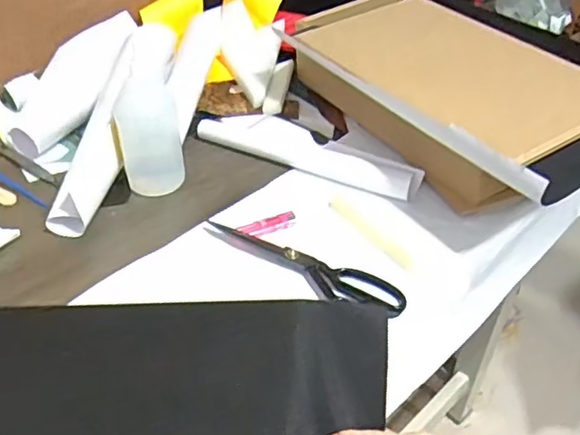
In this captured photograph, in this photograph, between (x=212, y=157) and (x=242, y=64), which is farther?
(x=242, y=64)

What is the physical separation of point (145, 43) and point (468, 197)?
49.6cm

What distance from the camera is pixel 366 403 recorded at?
0.961 ft

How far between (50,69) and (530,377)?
120.2 centimetres

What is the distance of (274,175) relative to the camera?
81.1 centimetres

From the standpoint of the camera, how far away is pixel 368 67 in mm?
812

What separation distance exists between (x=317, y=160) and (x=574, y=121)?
0.321m

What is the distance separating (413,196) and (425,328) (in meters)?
0.183

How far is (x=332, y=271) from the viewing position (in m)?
0.652

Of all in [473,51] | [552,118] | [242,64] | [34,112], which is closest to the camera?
[552,118]

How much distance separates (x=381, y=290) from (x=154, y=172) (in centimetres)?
32.4

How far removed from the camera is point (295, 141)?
84.7 cm

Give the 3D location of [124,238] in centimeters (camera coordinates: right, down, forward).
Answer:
(-20.2, 2.6, 72.0)

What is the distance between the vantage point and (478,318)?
2.248 ft

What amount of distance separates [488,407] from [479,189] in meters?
0.801

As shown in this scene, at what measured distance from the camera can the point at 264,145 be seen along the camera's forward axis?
33.14 inches

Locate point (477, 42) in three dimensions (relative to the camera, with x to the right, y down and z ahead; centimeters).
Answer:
(24.9, -23.2, 78.6)

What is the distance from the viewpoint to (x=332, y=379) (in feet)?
1.019

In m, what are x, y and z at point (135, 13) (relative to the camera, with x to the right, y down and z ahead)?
(-0.265, -0.350, 1.015)

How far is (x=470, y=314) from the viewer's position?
2.240ft

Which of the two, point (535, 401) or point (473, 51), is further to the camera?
point (535, 401)

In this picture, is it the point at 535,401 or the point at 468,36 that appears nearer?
the point at 468,36

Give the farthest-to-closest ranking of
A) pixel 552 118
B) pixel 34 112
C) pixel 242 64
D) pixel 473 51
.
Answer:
pixel 242 64 → pixel 34 112 → pixel 473 51 → pixel 552 118
